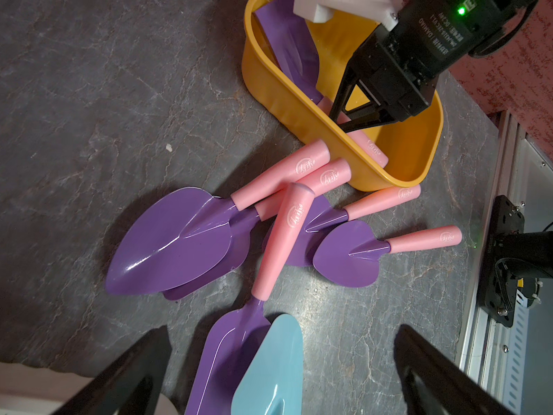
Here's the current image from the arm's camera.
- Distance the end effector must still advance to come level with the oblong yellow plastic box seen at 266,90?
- around 201 mm
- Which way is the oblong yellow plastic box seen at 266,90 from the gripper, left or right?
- left
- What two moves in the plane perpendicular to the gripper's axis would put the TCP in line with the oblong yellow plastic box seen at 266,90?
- 13 mm left and 79 mm up
